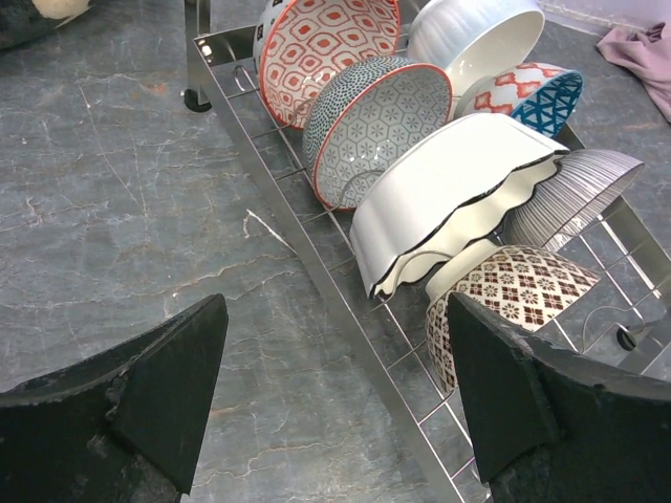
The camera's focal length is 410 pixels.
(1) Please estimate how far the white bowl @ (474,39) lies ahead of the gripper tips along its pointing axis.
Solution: About 8.2 inches along the axis.
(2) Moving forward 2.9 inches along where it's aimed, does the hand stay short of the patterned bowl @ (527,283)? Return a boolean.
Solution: false
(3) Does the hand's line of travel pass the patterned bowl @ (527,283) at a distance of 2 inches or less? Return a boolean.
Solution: false
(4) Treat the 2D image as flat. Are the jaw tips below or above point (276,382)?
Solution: The jaw tips appear above point (276,382) in the 2D image.
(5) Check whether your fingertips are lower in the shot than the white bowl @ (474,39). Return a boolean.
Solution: True.
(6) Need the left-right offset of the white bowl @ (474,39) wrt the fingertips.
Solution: Best guess: 3.8 inches to the right.
